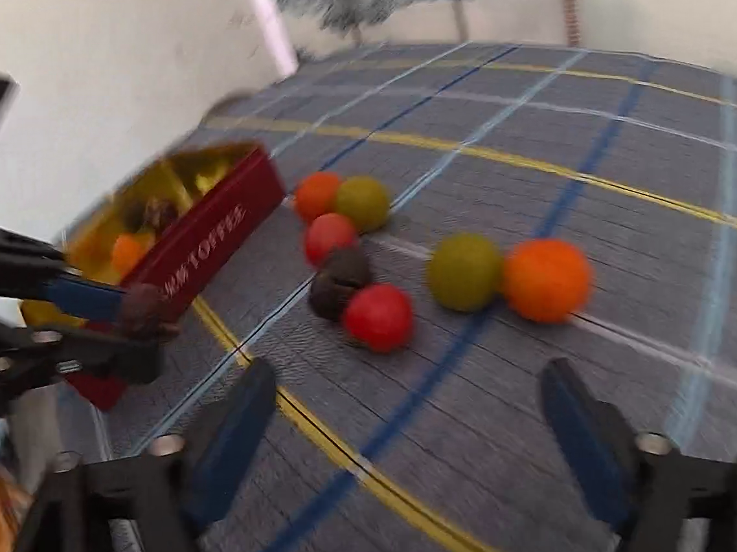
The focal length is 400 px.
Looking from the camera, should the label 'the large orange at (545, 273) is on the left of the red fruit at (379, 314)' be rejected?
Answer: yes
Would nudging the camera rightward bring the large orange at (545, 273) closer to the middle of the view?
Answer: yes
